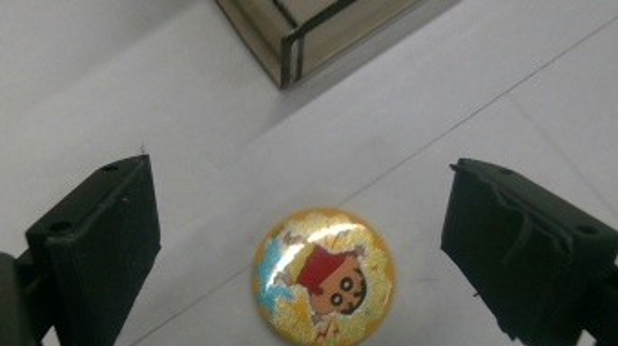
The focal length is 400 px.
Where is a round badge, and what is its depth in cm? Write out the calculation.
Location: (321, 259)
Edge pixels: (254, 278), (392, 278)
Span in the image = 392 - 254 = 138 px
True span ≈ 4.3 cm
Distance = focal length · true span / span in the image = 400 · 4.3 / 138 = 12.5 cm
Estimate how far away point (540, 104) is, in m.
0.136
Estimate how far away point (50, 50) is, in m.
0.146
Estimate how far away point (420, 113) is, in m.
0.137
